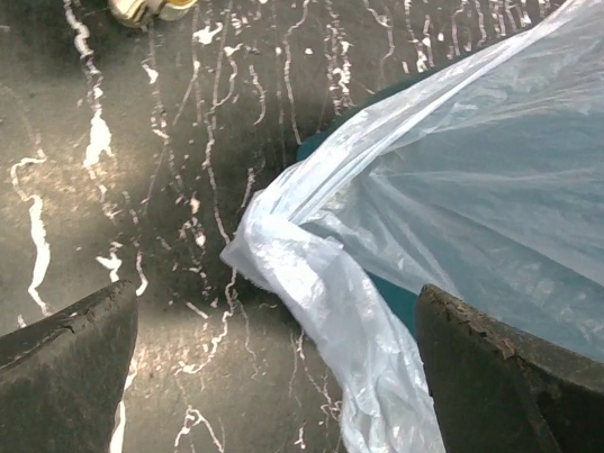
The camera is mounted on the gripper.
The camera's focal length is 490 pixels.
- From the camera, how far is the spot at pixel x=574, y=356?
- 9.1 cm
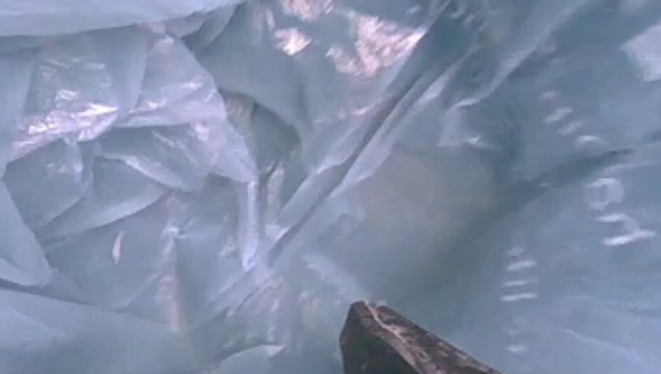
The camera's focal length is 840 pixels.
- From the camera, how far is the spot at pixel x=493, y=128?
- 26.3 cm
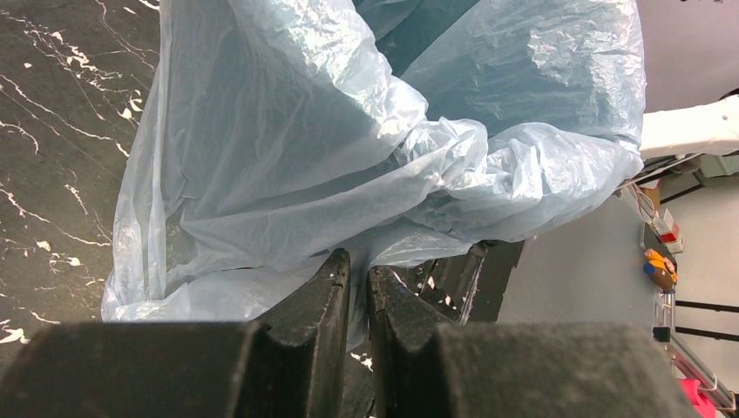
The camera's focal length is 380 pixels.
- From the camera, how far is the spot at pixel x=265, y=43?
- 11.4 cm
